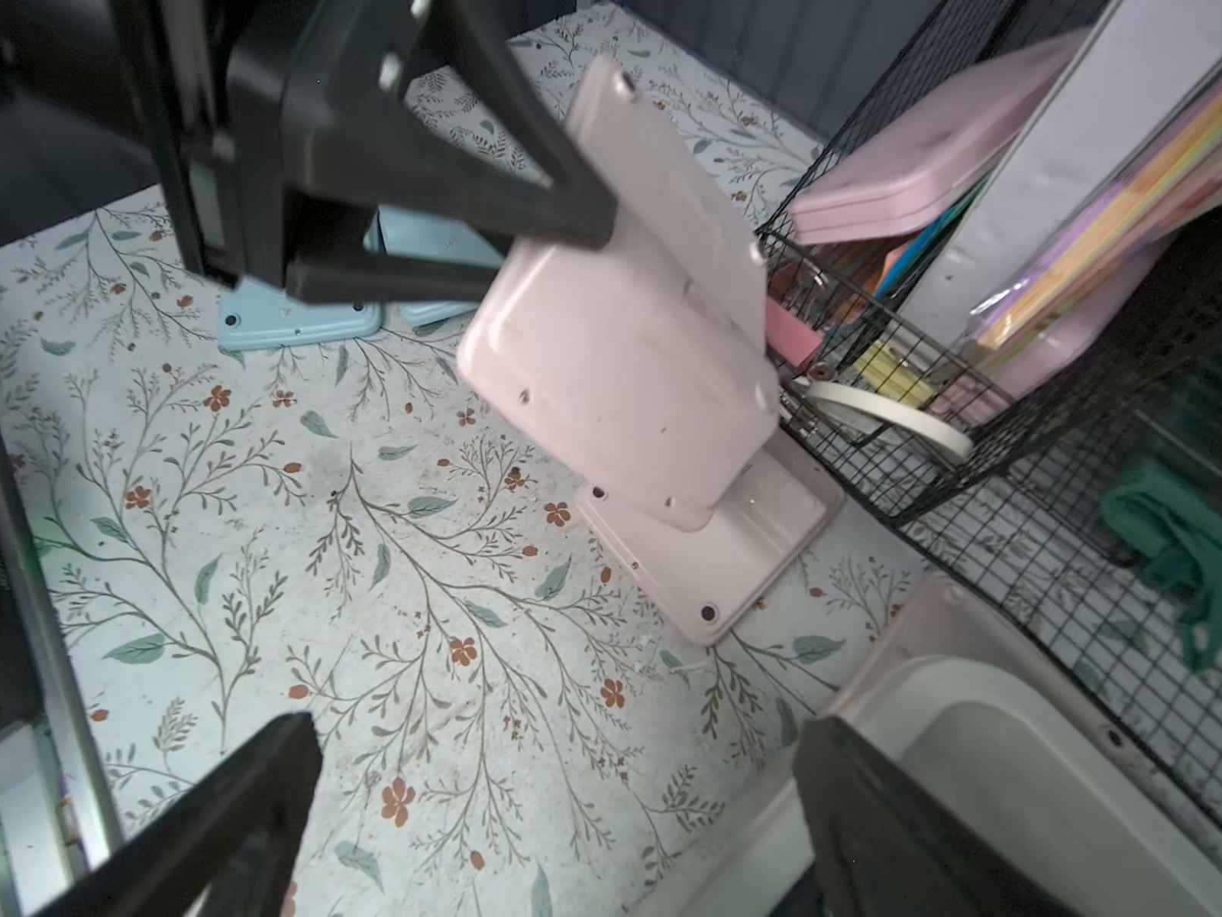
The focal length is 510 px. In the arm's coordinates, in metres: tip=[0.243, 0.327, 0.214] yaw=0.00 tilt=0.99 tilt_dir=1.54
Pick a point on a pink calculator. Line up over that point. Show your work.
Pink calculator: at (644, 341)
Going straight down, the gripper lands at: (545, 757)
Error right in the picture ≈ 0.025 m
Error up in the picture ≈ 0.106 m
Picture right, in the arm's axes = (cos(yaw), sin(yaw)) = (cos(0.00), sin(0.00)) = (1.000, 0.000)
Picture up, in the arm's axes = (-sin(yaw), cos(yaw)) = (0.000, 1.000)
Move = error right × picture right + error up × picture up = 0.025 × (1.000, 0.000) + 0.106 × (0.000, 1.000) = (0.025, 0.106) m
Goal = tip + move = (0.243, 0.327) + (0.025, 0.106) = (0.268, 0.433) m
Length of the move = √(0.025² + 0.106²) = 0.109 m
Lined up before moving (within 0.02 m)? 0.109 ≥ 0.02, so no
